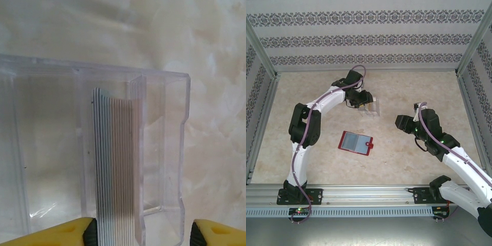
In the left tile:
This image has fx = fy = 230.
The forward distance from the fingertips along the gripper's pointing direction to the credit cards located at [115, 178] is 0.008 m.
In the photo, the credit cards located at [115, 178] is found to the left of the gripper.
